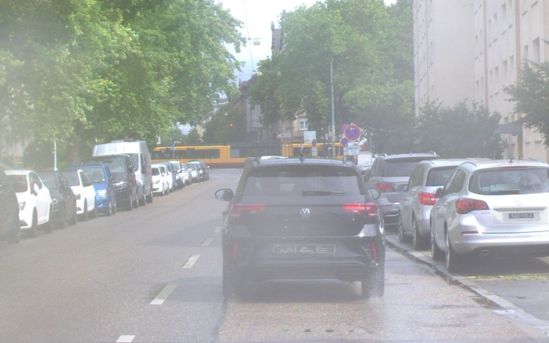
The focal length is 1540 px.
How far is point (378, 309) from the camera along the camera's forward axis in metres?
15.7

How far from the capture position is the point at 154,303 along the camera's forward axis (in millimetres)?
16302

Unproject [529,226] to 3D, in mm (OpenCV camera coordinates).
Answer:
(3280, 700, 19744)

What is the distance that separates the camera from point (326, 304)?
16.0 meters

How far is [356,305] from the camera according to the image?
52.0ft

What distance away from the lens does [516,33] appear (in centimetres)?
7562

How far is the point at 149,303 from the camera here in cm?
1579

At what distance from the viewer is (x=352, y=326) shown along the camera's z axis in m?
14.7

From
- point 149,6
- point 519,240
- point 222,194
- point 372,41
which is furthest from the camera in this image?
point 372,41

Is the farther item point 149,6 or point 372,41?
point 372,41

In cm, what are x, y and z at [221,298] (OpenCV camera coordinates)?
(-54, 128, 1571)

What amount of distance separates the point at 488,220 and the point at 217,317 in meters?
5.73

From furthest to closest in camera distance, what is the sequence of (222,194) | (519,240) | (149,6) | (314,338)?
(149,6) > (519,240) > (222,194) > (314,338)

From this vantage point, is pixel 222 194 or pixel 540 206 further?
pixel 540 206

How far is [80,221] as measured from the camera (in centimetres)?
3733

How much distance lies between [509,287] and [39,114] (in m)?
43.6

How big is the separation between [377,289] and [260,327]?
6.86 ft

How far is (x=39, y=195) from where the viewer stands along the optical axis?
32073mm

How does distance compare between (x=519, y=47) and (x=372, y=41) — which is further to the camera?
(x=519, y=47)

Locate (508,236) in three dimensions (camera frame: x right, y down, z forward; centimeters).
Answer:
(302, 83, 1978)

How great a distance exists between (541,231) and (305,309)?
5107 mm

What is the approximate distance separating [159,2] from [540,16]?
32.6 metres

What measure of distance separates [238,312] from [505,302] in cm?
296
